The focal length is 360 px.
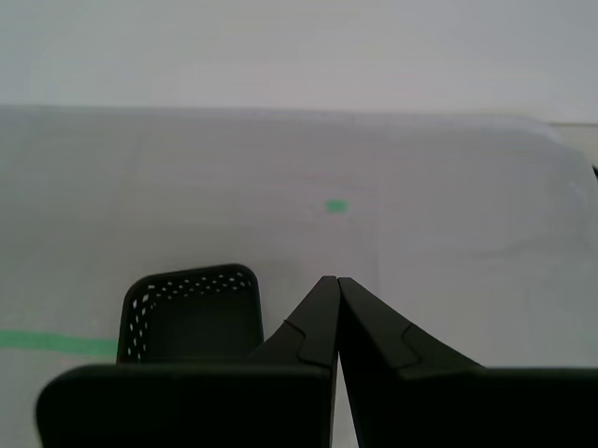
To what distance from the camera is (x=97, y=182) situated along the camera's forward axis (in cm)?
51.8

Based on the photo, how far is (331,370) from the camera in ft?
0.20

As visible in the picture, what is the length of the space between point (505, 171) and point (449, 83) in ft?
0.48

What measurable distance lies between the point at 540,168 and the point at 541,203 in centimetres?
6.2

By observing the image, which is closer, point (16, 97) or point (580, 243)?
point (580, 243)

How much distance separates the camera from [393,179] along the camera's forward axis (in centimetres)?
50.9

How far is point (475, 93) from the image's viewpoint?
0.51 m

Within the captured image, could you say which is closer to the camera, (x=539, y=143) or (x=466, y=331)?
(x=466, y=331)

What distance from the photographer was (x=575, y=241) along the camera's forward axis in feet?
1.48

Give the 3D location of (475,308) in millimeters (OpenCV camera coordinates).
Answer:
(191, 93, 407)

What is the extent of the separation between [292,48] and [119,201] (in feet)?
1.03

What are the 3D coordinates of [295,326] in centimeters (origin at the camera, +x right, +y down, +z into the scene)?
(-0.2, 2.0, 7.2)

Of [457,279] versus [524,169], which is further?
[524,169]

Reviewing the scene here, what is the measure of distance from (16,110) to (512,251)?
76.9cm

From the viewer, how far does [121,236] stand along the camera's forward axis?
1.543ft

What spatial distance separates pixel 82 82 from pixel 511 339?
2.193ft

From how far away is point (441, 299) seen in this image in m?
0.41

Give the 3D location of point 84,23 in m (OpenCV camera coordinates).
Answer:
(-0.284, -0.261, 0.463)

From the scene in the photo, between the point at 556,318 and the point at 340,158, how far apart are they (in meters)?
0.33

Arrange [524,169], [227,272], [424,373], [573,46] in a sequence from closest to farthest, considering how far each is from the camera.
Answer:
1. [424,373]
2. [227,272]
3. [573,46]
4. [524,169]

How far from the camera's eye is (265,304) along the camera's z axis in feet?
1.36

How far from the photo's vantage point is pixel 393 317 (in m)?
0.07

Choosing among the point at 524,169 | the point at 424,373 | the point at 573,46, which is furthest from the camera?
the point at 524,169
